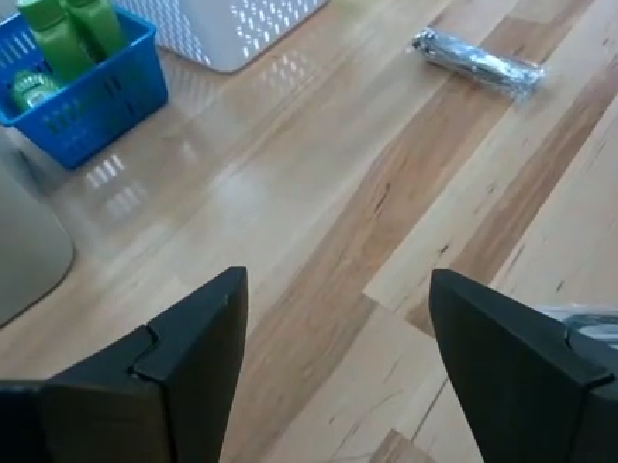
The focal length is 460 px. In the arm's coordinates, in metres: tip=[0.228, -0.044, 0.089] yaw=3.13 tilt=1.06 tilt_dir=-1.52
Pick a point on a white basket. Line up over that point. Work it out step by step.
White basket: pixel (224, 3)
Spot straight below the gripper: (346, 412)
Offset right in the picture ≈ -0.061 m
Offset up in the picture ≈ 0.244 m
Picture right, in the arm's axes = (cos(yaw), sin(yaw)) = (cos(3.13), sin(3.13)) = (-1.000, 0.012)
Picture up, in the arm's axes = (-sin(yaw), cos(yaw)) = (-0.012, -1.000)
Move = offset right × picture right + offset up × picture up = -0.061 × (-1.000, 0.012) + 0.244 × (-0.012, -1.000) = (0.058, -0.245) m
New position = tip + move = (0.228, -0.044) + (0.058, -0.245) = (0.286, -0.289) m
Length of the move = √(0.058² + (-0.245)²) = 0.252 m
Lined up already (within 0.02 m)? 0.252 ≥ 0.02, so no
